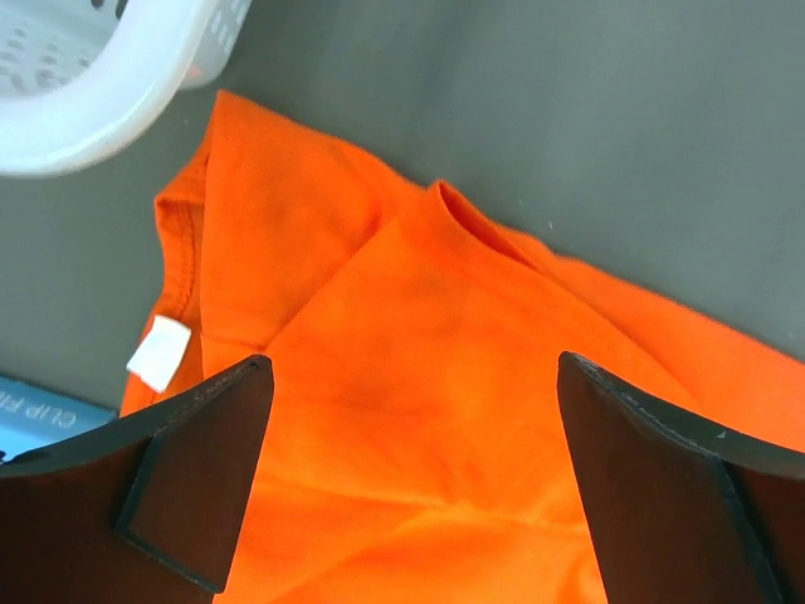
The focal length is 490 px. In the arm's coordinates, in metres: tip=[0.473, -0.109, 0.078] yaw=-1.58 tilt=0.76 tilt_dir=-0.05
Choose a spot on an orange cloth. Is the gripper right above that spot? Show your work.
Orange cloth: at (415, 321)
Going straight down, the gripper lands at: (409, 338)
Offset right in the picture ≈ 0.003 m
Offset up in the picture ≈ 0.006 m
Picture right, in the arm's axes = (cos(yaw), sin(yaw)) = (cos(-1.58), sin(-1.58)) = (-0.009, -1.000)
Picture up, in the arm's axes = (-sin(yaw), cos(yaw)) = (1.000, -0.009)
Move = offset right · picture right + offset up · picture up = 0.003 · (-0.009, -1.000) + 0.006 · (1.000, -0.009) = (0.006, -0.003) m
Target = tip + move = (0.473, -0.109) + (0.006, -0.003) = (0.479, -0.112) m
Length of the move = √(0.006² + (-0.003)²) = 0.007 m
Lined up (within 0.02 m)? 0.007 < 0.02, so yes
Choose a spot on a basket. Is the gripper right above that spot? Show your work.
Basket: at (91, 68)
Going straight down, the gripper lands at: (409, 338)
Offset right in the picture ≈ -0.064 m
Offset up in the picture ≈ 0.070 m
Picture right, in the arm's axes = (cos(yaw), sin(yaw)) = (cos(-1.58), sin(-1.58)) = (-0.009, -1.000)
Picture up, in the arm's axes = (-sin(yaw), cos(yaw)) = (1.000, -0.009)
Move = offset right · picture right + offset up · picture up = -0.064 · (-0.009, -1.000) + 0.070 · (1.000, -0.009) = (0.071, 0.063) m
Target = tip + move = (0.473, -0.109) + (0.071, 0.063) = (0.544, -0.046) m
Length of the move = √(0.071² + 0.063²) = 0.095 m
Lined up (within 0.02 m)? 0.095 ≥ 0.02, so no
